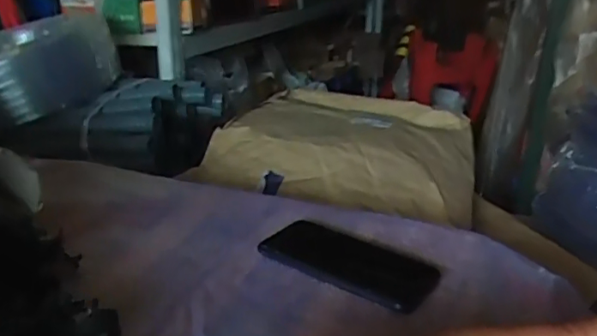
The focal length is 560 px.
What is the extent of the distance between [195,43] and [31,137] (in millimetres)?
385

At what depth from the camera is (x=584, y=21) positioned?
1063 mm

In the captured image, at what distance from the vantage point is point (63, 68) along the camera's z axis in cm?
100.5

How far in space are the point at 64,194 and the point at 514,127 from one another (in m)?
0.978

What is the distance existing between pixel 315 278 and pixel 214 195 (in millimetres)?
200

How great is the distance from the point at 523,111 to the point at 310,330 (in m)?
0.953

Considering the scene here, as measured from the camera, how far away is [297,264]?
517 mm

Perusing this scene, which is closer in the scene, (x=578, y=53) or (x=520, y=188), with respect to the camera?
(x=578, y=53)

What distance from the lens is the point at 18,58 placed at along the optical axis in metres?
1.001

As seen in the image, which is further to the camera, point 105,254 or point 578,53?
point 578,53

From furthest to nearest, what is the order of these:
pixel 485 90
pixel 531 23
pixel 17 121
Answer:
1. pixel 485 90
2. pixel 531 23
3. pixel 17 121

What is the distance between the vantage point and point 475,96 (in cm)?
263.2

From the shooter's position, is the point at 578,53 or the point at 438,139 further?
the point at 438,139

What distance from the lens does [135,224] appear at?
58.1 cm

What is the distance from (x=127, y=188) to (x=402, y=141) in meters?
0.684

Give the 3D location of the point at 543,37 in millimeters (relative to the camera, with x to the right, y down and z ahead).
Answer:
(502, -268, 1141)

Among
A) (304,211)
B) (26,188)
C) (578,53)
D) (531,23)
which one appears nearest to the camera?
(26,188)

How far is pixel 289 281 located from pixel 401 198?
0.501 metres

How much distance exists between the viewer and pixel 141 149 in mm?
901

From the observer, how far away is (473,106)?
8.529 ft

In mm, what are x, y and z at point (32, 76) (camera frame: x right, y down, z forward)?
(-499, -171, 1042)

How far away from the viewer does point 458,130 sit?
4.516 ft

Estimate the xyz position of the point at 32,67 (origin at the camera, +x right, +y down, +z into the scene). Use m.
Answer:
(-0.490, -0.186, 1.024)
